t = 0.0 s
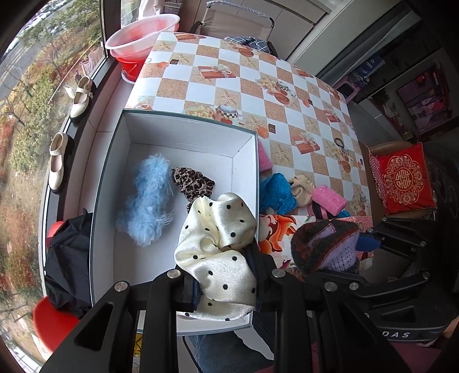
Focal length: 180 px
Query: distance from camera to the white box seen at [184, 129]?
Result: 9.9in
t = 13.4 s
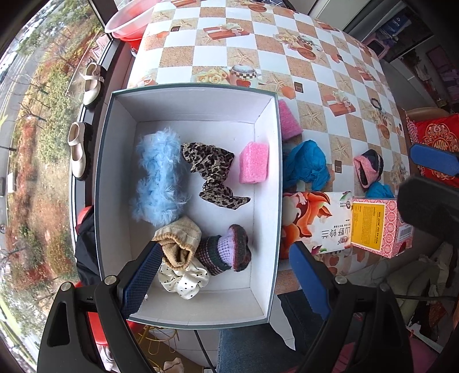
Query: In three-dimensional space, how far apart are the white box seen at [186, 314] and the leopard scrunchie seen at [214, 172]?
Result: 7.4in
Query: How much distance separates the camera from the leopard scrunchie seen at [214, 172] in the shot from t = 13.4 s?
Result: 8.4in
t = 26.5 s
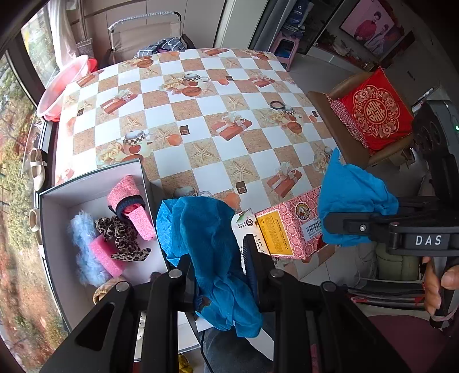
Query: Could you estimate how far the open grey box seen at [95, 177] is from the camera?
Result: 8.6in
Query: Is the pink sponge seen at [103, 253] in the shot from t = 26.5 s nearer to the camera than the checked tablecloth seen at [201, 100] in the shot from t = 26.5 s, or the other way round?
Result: the pink sponge
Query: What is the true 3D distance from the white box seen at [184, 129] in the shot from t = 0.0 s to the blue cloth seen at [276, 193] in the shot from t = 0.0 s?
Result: 8.1in
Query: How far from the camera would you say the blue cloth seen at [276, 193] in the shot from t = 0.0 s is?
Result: 12.9in
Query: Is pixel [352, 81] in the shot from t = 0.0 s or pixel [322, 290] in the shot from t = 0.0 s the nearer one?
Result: pixel [322, 290] in the shot from t = 0.0 s
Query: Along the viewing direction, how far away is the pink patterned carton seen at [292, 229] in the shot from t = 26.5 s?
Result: 7.8in
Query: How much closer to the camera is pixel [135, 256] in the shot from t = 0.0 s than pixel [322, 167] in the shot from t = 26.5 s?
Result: 7.1in
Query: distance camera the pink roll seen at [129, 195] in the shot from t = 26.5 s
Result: 9.9in
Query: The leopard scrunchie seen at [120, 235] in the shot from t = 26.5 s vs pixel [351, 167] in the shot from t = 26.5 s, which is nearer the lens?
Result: pixel [351, 167] in the shot from t = 26.5 s
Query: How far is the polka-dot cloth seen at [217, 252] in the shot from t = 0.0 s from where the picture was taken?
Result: 3.3in
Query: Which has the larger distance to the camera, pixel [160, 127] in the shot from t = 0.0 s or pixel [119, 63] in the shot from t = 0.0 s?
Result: pixel [119, 63] in the shot from t = 0.0 s
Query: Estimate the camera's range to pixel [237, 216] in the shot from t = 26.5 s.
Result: 10.8in
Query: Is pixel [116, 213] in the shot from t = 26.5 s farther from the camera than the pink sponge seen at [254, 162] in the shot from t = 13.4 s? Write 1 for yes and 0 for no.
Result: 1
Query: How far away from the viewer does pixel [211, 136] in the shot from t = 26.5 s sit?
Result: 14.7in
